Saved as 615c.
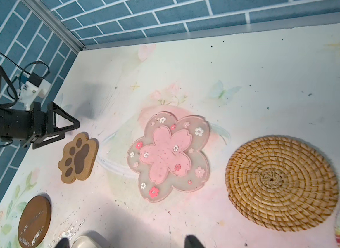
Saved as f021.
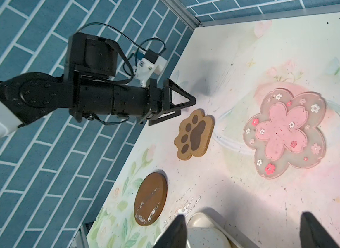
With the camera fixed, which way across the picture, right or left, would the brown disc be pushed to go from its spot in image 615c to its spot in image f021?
Right

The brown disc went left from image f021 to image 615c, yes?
Yes

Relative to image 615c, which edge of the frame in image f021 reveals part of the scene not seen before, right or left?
Left

